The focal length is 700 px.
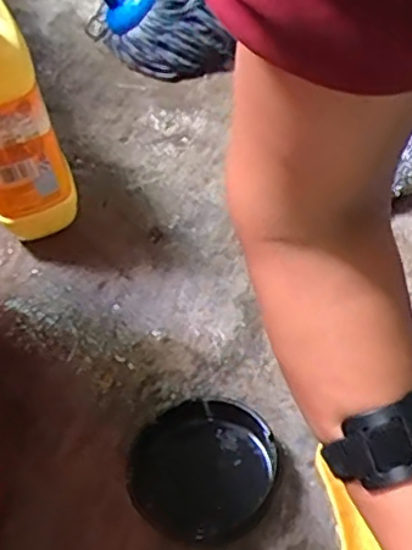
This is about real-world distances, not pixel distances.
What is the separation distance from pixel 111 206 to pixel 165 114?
151 millimetres

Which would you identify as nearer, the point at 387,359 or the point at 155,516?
the point at 387,359

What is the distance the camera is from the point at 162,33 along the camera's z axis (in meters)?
0.776

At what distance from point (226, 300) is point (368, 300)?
0.284 m

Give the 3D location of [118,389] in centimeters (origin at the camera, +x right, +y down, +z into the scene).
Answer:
(-6.7, 9.1, 55.7)

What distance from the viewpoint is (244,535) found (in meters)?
0.467

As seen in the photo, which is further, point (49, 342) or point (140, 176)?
point (140, 176)

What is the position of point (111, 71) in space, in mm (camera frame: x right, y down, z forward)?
(-101, -224, 822)

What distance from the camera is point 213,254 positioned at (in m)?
0.629

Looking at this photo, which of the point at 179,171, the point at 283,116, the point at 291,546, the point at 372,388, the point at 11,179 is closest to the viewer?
the point at 283,116

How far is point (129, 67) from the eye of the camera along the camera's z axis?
0.815 m

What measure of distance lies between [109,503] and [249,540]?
103 mm

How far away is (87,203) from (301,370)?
0.381 metres

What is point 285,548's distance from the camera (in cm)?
45.9

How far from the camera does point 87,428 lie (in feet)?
1.761

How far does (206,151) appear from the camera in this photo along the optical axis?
28.17 inches

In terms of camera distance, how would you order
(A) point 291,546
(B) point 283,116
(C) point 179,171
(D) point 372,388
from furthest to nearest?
(C) point 179,171 > (A) point 291,546 > (D) point 372,388 > (B) point 283,116

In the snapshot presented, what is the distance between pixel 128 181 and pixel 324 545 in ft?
1.293

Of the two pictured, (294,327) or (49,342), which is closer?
(294,327)

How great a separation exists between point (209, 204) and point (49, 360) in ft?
0.678

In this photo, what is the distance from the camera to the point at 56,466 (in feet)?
1.690

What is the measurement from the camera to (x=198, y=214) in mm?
662

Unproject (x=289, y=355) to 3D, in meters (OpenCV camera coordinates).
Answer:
(0.041, 0.039, 0.335)
